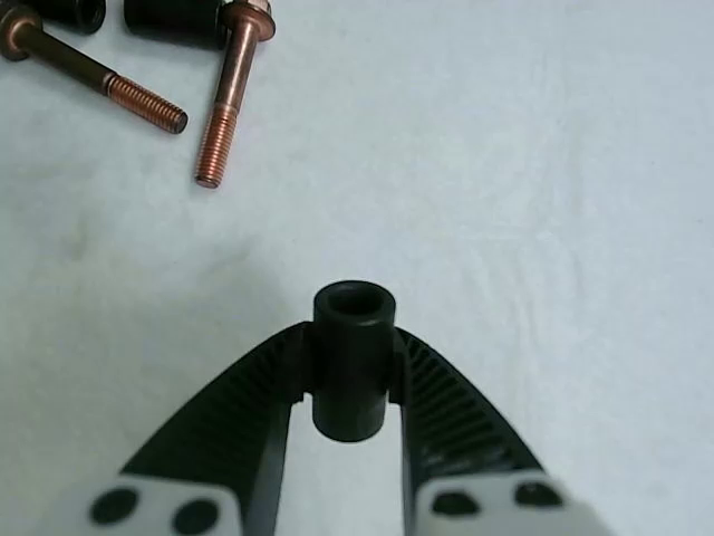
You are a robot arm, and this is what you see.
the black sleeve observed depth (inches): 5
